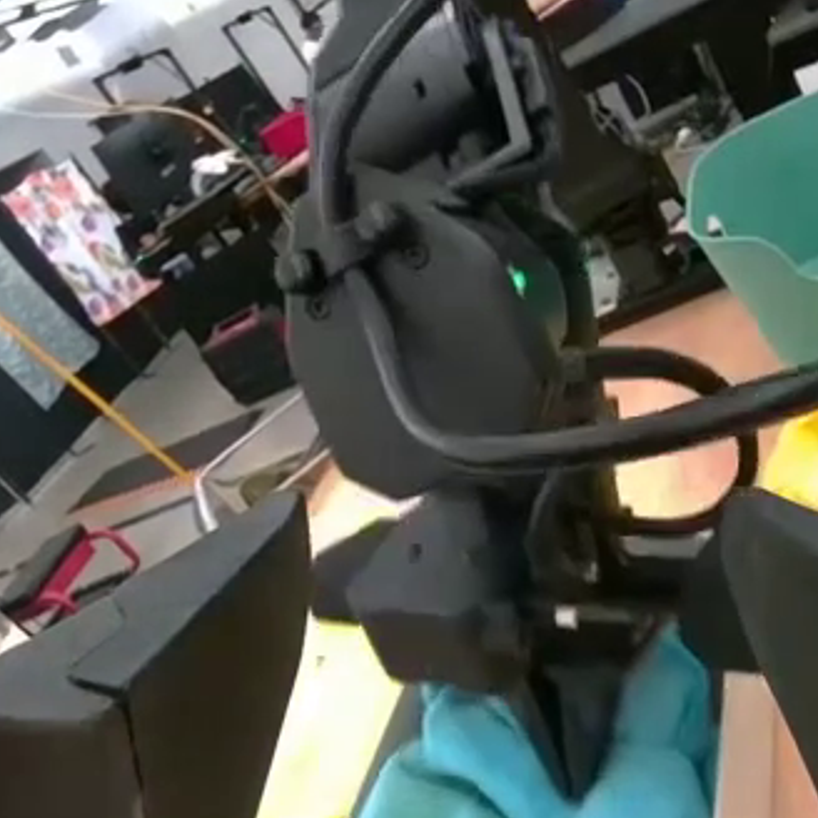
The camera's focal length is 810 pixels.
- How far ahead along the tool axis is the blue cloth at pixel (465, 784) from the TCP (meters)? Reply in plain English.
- The blue cloth at pixel (465, 784) lies ahead of the gripper tips, along the gripper axis, by 0.138 meters.
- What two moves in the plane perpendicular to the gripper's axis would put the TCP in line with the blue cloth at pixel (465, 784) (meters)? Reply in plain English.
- Aligning the claw with the blue cloth at pixel (465, 784) in the gripper's own frame takes 0.003 meters left and 0.186 meters down.
